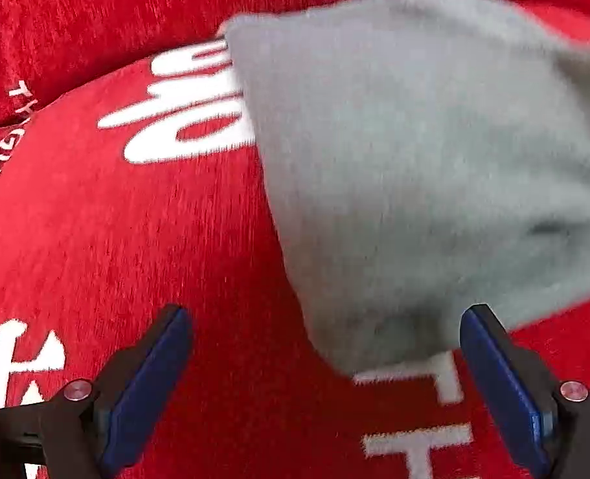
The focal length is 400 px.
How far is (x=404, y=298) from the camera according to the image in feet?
0.502

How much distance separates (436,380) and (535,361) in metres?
0.062

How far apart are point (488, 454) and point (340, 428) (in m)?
0.056

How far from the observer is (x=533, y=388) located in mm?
72

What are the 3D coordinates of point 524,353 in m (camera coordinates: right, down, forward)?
(0.055, 0.029, 0.083)

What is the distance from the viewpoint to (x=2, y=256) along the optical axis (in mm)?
217

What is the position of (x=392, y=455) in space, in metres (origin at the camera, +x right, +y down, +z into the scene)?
(0.033, 0.078, 0.125)

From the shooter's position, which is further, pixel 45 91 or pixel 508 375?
pixel 45 91

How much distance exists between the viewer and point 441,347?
143 millimetres

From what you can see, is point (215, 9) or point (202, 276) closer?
point (202, 276)

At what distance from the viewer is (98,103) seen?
32.0 centimetres

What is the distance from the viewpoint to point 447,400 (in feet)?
0.435

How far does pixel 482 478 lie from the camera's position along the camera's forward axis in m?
0.114

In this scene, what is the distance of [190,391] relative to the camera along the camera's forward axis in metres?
0.149

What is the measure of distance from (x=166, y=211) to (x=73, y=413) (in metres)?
0.152

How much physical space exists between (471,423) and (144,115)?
29.1 cm

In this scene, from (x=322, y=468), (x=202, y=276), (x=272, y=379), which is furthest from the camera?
(x=202, y=276)

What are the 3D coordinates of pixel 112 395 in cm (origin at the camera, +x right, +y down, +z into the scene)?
(-4.0, 3.5, 7.7)

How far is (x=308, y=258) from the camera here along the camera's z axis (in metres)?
0.169

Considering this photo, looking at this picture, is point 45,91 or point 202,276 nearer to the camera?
point 202,276

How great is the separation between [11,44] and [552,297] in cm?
48.6

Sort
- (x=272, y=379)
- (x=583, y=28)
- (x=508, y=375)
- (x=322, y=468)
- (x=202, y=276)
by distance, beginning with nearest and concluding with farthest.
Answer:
(x=508, y=375), (x=322, y=468), (x=272, y=379), (x=202, y=276), (x=583, y=28)

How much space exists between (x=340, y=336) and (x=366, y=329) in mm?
11
